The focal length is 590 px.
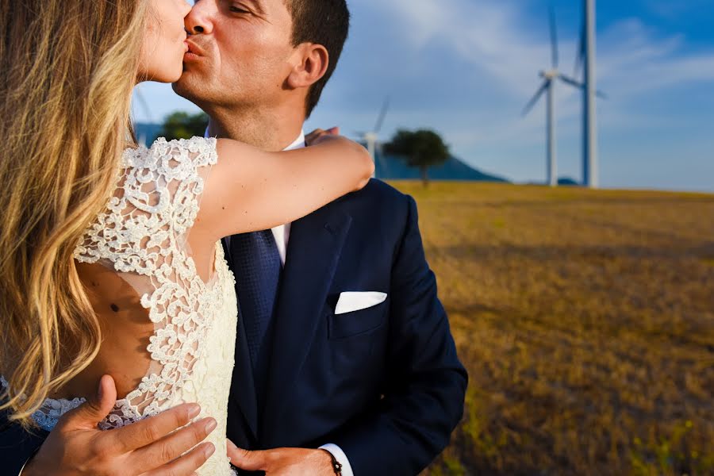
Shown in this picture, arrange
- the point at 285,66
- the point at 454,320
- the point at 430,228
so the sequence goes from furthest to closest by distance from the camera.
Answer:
the point at 430,228, the point at 454,320, the point at 285,66

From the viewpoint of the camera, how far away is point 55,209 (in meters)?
1.69

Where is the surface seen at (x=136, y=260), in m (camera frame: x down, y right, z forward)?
(0.07, -0.66, 1.77)

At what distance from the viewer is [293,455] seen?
238 centimetres

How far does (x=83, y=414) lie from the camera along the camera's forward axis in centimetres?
190

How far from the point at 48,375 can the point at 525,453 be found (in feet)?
19.5

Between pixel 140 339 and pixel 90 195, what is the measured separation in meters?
0.51

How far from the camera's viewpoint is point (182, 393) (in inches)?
79.5

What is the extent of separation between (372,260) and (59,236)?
1.42 m

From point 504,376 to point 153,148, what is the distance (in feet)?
26.2

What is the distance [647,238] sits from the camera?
84.9 ft

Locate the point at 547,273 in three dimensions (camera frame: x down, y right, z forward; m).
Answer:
(1.03, 5.58, 17.28)

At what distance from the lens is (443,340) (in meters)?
2.95

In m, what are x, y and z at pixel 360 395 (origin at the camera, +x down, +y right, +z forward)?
(0.74, 0.02, 2.77)

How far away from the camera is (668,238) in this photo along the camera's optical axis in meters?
26.0

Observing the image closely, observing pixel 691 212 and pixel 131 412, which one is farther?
pixel 691 212

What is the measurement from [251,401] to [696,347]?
33.0ft

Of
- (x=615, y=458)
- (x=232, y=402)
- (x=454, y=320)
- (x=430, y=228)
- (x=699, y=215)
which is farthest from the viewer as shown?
(x=699, y=215)

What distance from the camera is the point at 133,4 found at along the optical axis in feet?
5.79

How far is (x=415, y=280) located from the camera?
2.91m

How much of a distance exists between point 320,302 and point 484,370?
723cm

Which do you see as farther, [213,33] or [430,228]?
[430,228]

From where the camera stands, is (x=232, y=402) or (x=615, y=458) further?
(x=615, y=458)
